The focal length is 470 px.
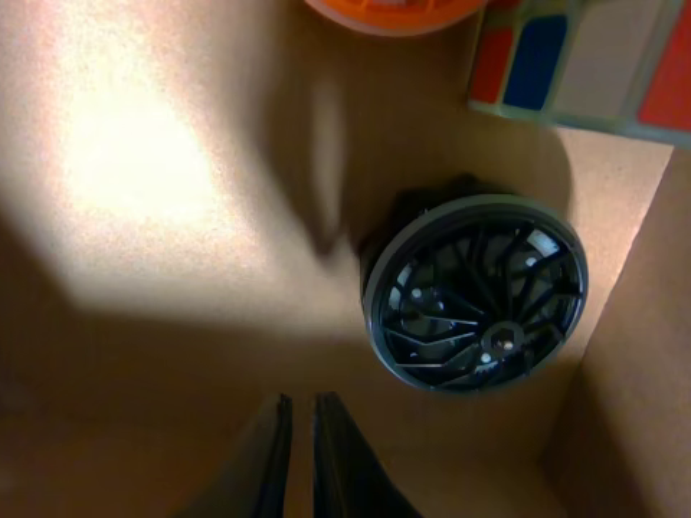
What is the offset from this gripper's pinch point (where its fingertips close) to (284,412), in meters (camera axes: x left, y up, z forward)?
(0.001, 0.007, -0.012)

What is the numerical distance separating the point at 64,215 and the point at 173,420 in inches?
2.75

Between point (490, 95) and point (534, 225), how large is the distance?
2.9cm

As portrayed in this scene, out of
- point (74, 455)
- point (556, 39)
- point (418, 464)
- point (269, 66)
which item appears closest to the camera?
point (556, 39)

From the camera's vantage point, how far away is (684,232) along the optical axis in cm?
12.4

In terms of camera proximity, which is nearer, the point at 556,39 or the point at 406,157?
the point at 556,39

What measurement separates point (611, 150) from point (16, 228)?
15.3 cm

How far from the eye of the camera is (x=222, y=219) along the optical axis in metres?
0.119

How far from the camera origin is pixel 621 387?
0.459 feet

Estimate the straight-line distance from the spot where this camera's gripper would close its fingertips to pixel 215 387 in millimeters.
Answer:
52

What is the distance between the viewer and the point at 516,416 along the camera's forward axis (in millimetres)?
156

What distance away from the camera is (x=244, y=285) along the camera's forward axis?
0.126 m

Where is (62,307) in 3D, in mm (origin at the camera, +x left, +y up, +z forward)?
(78, -13, 122)

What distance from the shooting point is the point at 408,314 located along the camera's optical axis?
10.6cm

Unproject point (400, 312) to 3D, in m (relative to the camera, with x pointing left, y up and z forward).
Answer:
(-0.012, -0.012, 0.106)

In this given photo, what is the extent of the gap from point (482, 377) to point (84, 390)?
0.369 feet

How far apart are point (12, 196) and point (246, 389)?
0.083 metres

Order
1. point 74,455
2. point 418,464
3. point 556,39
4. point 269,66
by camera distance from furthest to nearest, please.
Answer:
point 418,464, point 74,455, point 269,66, point 556,39

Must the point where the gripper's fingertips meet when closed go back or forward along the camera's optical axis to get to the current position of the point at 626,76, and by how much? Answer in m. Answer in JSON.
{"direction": "back", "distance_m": 0.031}

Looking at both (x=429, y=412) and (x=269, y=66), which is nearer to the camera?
(x=269, y=66)

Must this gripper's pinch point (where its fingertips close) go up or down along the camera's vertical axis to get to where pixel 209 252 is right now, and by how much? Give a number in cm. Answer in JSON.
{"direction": "up", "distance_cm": 3.6}

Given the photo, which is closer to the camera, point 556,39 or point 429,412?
point 556,39

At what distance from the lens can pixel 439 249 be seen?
0.102 m

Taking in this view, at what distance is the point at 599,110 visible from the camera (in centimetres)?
6.8

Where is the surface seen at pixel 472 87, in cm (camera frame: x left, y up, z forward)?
(-2.9, 3.9, 10.9)

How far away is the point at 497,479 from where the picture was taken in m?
0.158

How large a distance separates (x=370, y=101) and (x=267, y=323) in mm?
65
